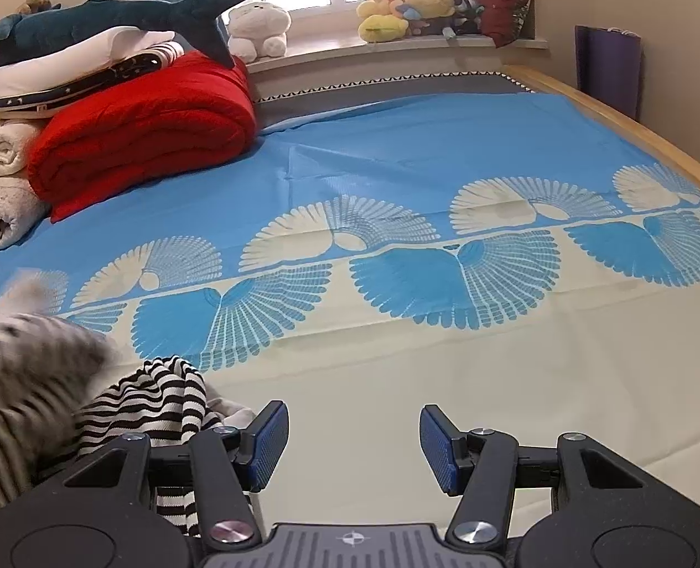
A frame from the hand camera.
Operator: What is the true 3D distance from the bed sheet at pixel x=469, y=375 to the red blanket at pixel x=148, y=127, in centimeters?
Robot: 80.2
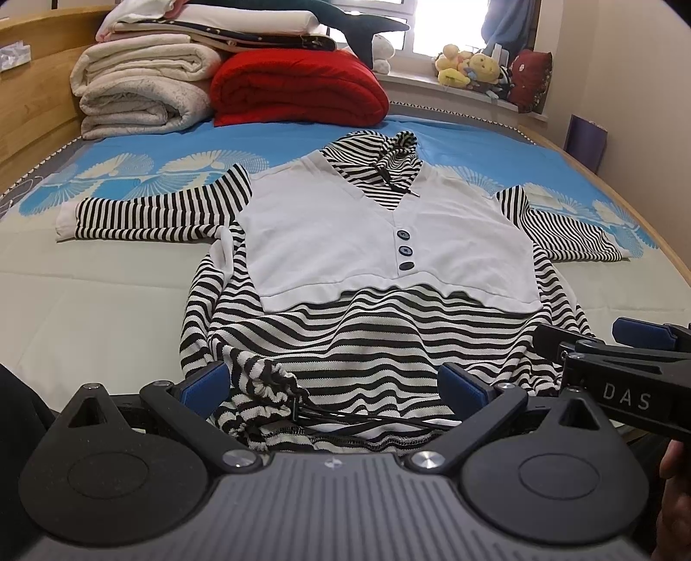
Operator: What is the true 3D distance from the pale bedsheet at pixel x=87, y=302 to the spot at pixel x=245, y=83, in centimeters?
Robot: 80.8
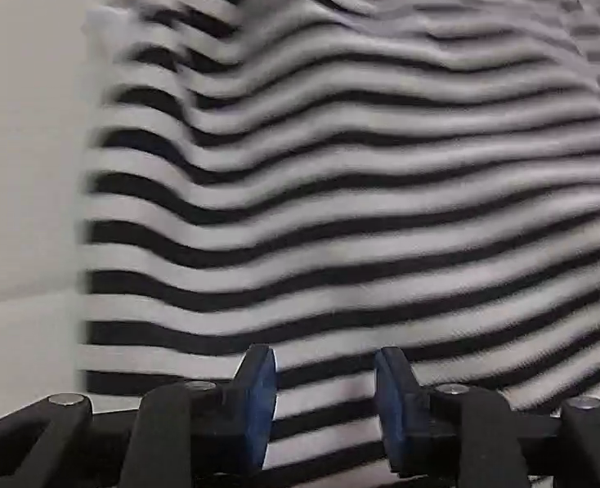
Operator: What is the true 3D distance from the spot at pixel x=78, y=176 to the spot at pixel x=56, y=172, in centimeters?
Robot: 0.9
